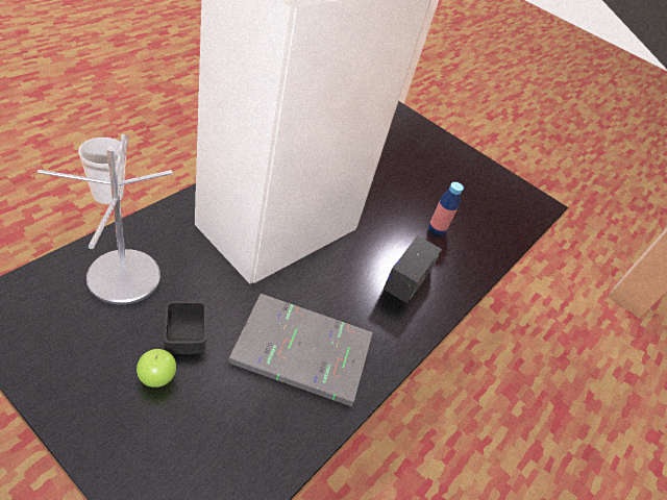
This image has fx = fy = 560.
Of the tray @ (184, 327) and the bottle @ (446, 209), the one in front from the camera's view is the tray.
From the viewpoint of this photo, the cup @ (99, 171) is 103.4 cm away.
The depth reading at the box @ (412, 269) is 121.4 cm.
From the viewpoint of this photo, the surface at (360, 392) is 106.6 cm away.
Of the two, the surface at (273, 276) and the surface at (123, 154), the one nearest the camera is the surface at (123, 154).
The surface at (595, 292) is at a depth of 254.9 cm.
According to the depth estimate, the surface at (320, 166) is 107.3 cm from the camera.
